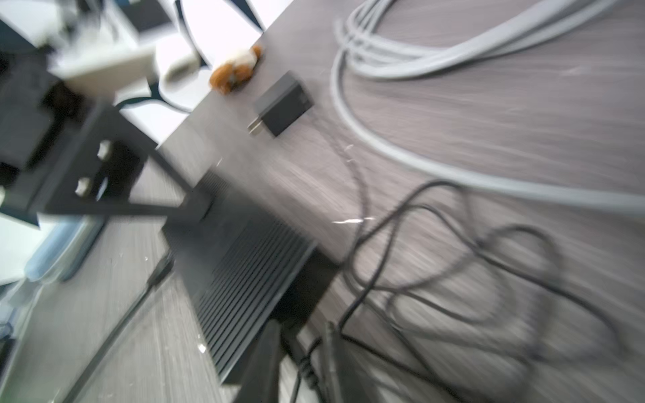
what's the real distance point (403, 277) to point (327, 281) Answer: Roughly 36 millimetres
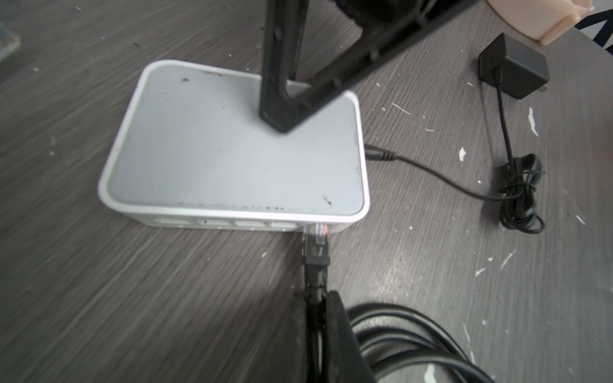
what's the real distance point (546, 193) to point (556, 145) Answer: Roughly 65 millimetres
